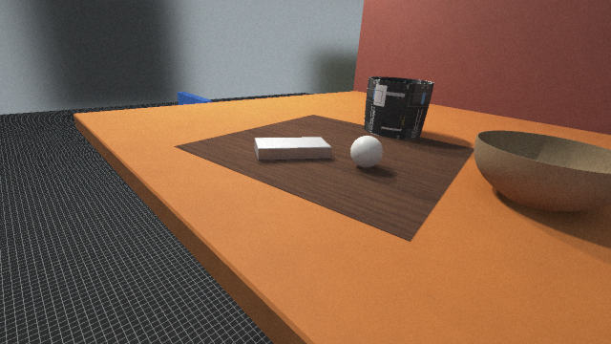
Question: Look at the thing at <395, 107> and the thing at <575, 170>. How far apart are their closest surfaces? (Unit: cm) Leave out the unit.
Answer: 15.2

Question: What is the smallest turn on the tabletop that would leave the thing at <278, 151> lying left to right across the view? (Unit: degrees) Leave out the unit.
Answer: 15

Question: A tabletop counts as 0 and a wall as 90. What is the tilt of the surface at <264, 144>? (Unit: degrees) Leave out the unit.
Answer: 2

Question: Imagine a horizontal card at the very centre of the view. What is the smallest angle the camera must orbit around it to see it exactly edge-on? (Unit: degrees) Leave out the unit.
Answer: 23

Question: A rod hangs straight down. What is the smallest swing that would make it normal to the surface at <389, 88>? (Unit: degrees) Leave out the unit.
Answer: 90

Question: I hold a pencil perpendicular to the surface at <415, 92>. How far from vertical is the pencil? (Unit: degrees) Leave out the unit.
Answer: 89

